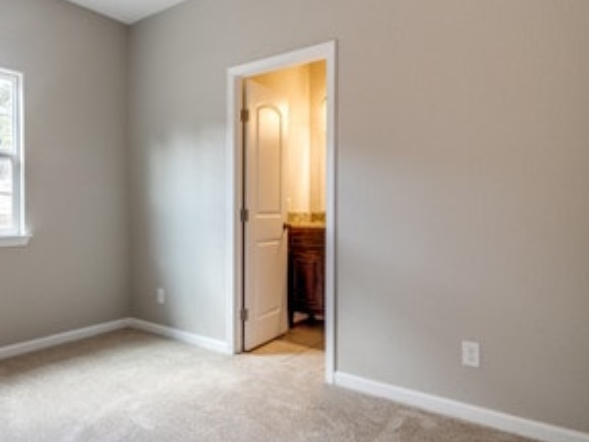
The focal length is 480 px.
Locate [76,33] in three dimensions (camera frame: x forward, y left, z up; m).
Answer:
(3.52, 1.75, 1.51)

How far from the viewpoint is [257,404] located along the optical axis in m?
2.69

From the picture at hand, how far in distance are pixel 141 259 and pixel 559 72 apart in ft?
9.87

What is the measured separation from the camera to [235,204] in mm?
3539

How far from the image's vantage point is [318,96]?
491 centimetres

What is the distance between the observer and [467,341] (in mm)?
2741

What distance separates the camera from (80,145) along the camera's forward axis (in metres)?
3.56

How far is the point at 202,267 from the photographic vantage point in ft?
12.0

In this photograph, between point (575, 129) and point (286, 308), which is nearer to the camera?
point (575, 129)

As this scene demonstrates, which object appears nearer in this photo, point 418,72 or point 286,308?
point 418,72

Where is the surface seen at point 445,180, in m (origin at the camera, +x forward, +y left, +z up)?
(2.77, -0.70, 0.21)

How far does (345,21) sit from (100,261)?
8.30ft

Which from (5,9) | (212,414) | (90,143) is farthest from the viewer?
(90,143)

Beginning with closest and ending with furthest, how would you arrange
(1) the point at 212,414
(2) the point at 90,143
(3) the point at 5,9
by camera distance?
1. (1) the point at 212,414
2. (3) the point at 5,9
3. (2) the point at 90,143

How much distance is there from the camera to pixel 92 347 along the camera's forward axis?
3397 mm

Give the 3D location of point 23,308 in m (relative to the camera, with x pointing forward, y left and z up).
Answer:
(3.13, 1.99, -0.65)

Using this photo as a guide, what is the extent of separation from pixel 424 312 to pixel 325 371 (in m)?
0.77

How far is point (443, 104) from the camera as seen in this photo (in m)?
2.77

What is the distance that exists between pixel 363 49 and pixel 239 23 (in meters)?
0.98

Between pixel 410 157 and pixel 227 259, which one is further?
pixel 227 259

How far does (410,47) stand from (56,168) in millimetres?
2503

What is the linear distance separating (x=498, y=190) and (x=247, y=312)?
1832mm

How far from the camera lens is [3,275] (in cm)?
298
